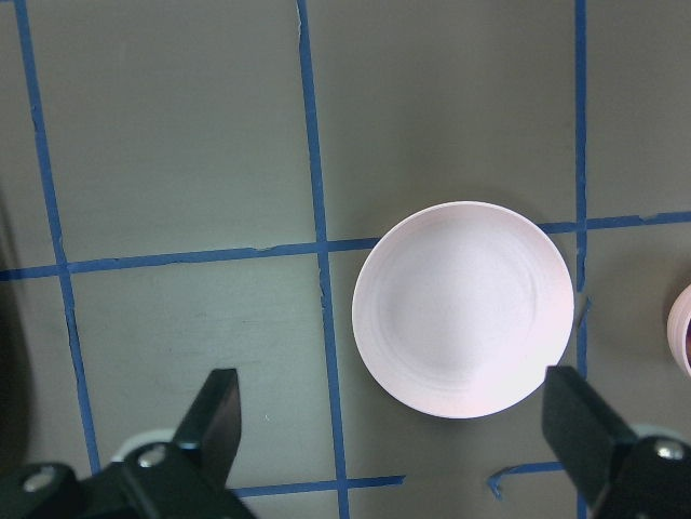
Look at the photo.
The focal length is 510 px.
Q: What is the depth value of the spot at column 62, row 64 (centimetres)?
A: 43.2 centimetres.
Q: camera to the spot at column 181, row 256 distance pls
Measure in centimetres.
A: 46.0 centimetres.
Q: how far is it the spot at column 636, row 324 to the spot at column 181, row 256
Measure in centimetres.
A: 43.1 centimetres.
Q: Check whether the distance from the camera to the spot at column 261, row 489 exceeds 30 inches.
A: No.
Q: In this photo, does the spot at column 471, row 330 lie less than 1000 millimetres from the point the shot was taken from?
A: Yes.
